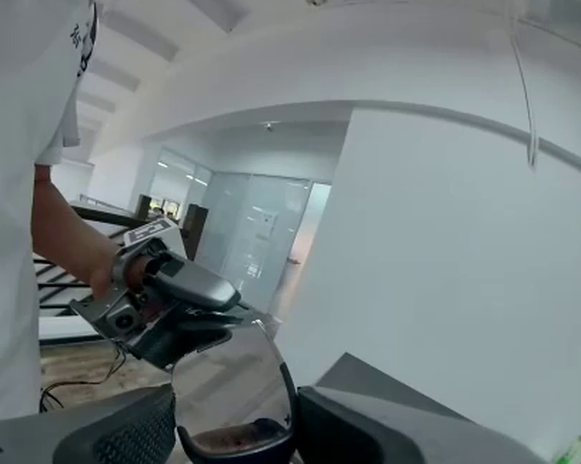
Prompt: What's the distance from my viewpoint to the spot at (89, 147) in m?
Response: 3.99m

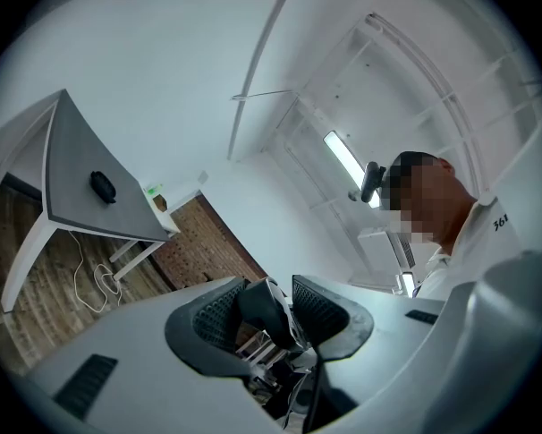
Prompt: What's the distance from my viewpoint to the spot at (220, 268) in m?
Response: 2.27m

